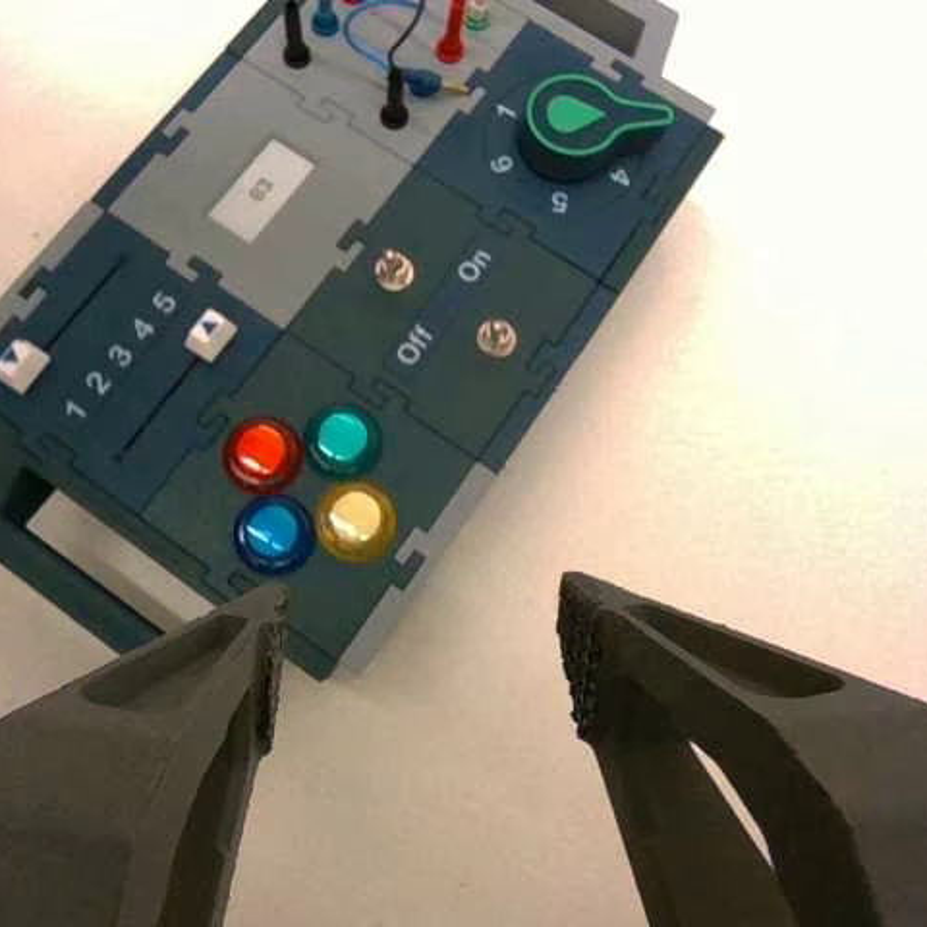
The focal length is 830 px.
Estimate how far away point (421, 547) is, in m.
0.33
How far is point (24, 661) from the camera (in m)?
0.40
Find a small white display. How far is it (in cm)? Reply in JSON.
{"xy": [277, 172], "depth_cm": 36.7}
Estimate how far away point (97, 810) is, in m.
0.07
